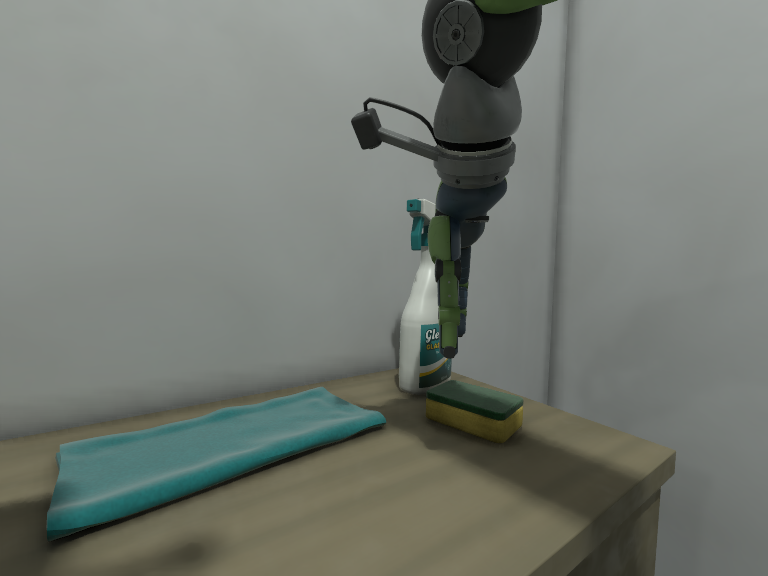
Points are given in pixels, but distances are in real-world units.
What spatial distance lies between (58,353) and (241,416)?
19.5cm

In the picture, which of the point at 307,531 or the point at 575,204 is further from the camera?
the point at 575,204

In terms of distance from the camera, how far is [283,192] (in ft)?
1.572

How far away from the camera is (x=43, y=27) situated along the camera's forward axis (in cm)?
33.6

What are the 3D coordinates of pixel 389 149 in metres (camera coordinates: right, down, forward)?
(0.009, -0.230, 0.576)

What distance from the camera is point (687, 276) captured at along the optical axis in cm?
67.3

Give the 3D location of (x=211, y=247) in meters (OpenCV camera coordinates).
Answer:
(-0.215, -0.050, 0.432)

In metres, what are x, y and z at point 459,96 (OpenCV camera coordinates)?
(0.050, -0.128, 0.232)

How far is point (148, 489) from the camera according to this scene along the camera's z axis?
0.245 m

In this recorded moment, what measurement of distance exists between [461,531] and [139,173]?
461 millimetres

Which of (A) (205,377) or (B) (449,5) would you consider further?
(A) (205,377)

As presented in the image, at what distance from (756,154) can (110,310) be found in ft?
3.265

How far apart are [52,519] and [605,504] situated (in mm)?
375

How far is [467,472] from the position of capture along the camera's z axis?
30.1cm

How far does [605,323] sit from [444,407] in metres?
0.598

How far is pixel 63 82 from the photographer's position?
0.346m

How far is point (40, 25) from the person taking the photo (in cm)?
33.5

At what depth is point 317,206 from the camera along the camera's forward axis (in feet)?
1.670

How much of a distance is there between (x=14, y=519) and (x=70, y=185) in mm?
295

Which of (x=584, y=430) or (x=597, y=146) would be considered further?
(x=597, y=146)

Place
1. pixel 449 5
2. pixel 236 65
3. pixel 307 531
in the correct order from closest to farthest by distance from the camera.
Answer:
pixel 449 5 < pixel 307 531 < pixel 236 65

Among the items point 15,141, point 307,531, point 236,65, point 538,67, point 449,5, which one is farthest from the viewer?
point 538,67

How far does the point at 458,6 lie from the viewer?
0.672ft
